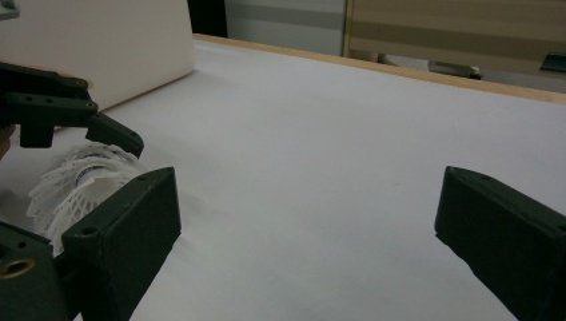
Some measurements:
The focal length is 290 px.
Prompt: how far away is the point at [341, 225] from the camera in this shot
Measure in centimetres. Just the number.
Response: 19.4

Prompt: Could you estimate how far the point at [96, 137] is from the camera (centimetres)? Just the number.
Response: 22.0

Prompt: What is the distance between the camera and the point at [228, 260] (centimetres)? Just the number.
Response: 17.6

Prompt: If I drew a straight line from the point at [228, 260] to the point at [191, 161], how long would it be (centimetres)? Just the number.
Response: 11.2

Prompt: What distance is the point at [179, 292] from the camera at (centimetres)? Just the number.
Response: 16.0

